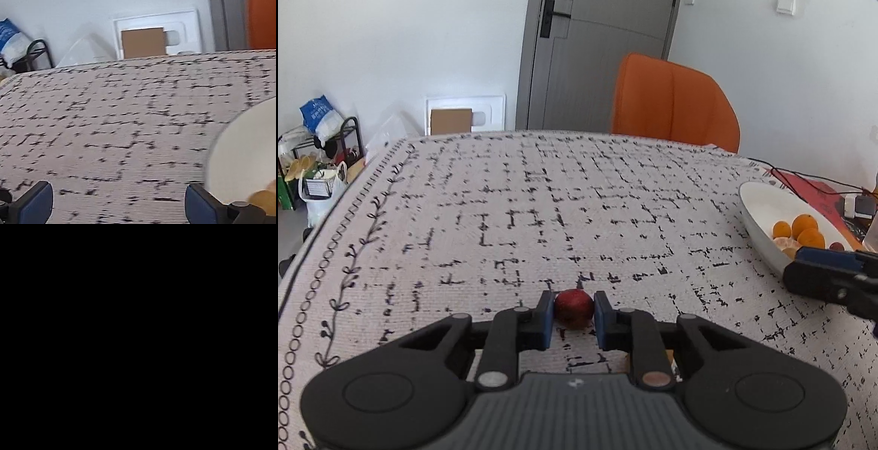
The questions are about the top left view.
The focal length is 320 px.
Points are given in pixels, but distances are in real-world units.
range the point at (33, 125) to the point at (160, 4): 1412 mm
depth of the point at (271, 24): 594 mm
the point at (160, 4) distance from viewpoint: 1643 mm
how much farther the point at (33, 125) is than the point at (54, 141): 51 mm
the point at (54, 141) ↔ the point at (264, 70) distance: 268 mm
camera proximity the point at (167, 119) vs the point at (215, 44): the point at (167, 119)
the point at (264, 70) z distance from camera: 385 mm
